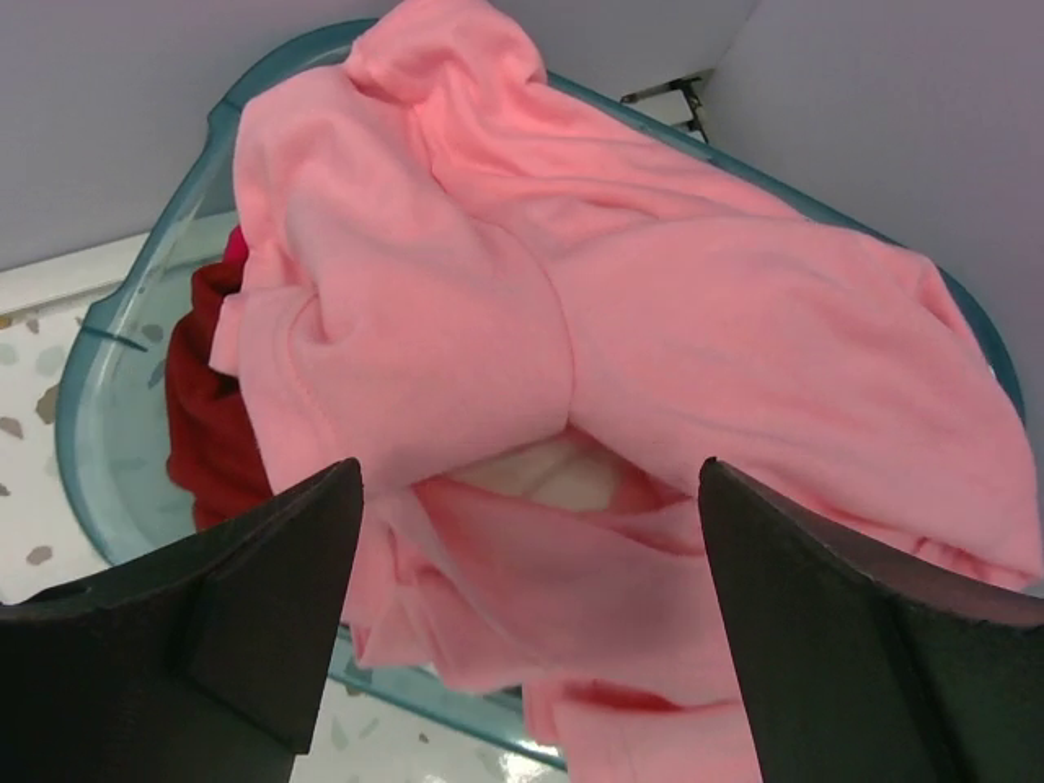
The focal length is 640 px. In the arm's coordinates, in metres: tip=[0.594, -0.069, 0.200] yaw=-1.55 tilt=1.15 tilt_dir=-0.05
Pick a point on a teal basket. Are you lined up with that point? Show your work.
Teal basket: pixel (123, 376)
Where the gripper would land if lowered vertically: (508, 499)
Error right in the image ≈ -0.135 m
Error up in the image ≈ 0.047 m
Image right, in the arm's axes = (cos(yaw), sin(yaw)) = (cos(-1.55), sin(-1.55)) = (0.021, -1.000)
Image up, in the arm's axes = (-sin(yaw), cos(yaw)) = (1.000, 0.021)
Move = error right × image right + error up × image up = -0.135 × (0.021, -1.000) + 0.047 × (1.000, 0.021) = (0.044, 0.136) m
Target = tip + move = (0.594, -0.069) + (0.044, 0.136) = (0.638, 0.067) m
Length of the move = √(0.044² + 0.136²) = 0.143 m
Lined up (within 0.02 m)? 0.143 ≥ 0.02, so no
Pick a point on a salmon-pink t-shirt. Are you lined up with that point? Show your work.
Salmon-pink t-shirt: pixel (653, 327)
Where the gripper would land if lowered vertically: (508, 499)
Error right in the image ≈ 0.041 m
Error up in the image ≈ 0.050 m
Image right, in the arm's axes = (cos(yaw), sin(yaw)) = (cos(-1.55), sin(-1.55)) = (0.021, -1.000)
Image up, in the arm's axes = (-sin(yaw), cos(yaw)) = (1.000, 0.021)
Move = error right × image right + error up × image up = 0.041 × (0.021, -1.000) + 0.050 × (1.000, 0.021) = (0.051, -0.040) m
Target = tip + move = (0.594, -0.069) + (0.051, -0.040) = (0.645, -0.109) m
Length of the move = √(0.051² + (-0.040)²) = 0.065 m
Lined up (within 0.02 m)? 0.065 ≥ 0.02, so no
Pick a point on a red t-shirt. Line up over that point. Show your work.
Red t-shirt: pixel (204, 410)
Where the gripper would land if lowered vertically: (508, 499)
Error right in the image ≈ -0.104 m
Error up in the image ≈ 0.035 m
Image right, in the arm's axes = (cos(yaw), sin(yaw)) = (cos(-1.55), sin(-1.55)) = (0.021, -1.000)
Image up, in the arm's axes = (-sin(yaw), cos(yaw)) = (1.000, 0.021)
Move = error right × image right + error up × image up = -0.104 × (0.021, -1.000) + 0.035 × (1.000, 0.021) = (0.033, 0.105) m
Target = tip + move = (0.594, -0.069) + (0.033, 0.105) = (0.627, 0.036) m
Length of the move = √(0.033² + 0.105²) = 0.110 m
Lined up already (within 0.02 m)? 0.110 ≥ 0.02, so no
